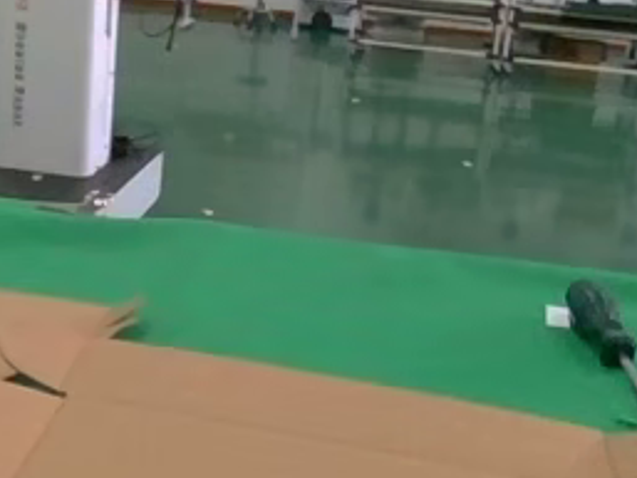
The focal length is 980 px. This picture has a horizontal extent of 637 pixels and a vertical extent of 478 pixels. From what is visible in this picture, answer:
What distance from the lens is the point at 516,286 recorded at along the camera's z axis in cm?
77.5

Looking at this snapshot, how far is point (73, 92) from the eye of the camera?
248.9 cm

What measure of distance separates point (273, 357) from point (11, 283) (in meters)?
0.199

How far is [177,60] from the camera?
5.561 meters

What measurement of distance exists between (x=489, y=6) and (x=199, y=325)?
19.622ft

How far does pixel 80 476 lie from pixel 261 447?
77mm

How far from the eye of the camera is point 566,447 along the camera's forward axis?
44.4 centimetres

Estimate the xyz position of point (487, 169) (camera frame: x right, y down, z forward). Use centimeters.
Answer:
(69.9, -29.6, 417.7)

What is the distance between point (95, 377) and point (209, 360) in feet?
0.180

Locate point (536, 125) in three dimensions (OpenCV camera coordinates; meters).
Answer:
(1.078, -0.575, 4.971)

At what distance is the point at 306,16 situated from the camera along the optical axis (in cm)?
676.4

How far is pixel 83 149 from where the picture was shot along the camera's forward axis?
8.344ft

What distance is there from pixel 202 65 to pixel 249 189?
2.124m

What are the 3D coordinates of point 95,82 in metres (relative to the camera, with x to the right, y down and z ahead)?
(-0.592, -0.414, 2.519)

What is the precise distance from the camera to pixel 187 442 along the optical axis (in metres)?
0.401

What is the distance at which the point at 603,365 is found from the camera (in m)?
0.662

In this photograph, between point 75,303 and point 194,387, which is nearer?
point 194,387

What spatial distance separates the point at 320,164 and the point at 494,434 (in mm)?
3574

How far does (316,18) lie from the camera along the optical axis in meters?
6.764
